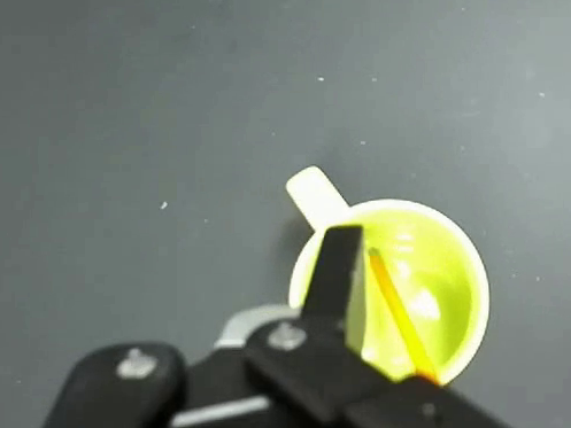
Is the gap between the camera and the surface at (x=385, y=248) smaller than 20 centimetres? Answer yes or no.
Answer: No.
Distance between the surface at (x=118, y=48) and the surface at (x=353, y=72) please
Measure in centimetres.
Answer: 13.8 centimetres.
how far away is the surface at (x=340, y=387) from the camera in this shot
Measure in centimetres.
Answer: 10.5 centimetres.
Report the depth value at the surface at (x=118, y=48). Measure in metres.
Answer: 0.515 metres.
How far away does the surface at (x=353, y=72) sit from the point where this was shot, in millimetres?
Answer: 490 millimetres.
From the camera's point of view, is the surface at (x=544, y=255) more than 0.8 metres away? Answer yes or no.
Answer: No.
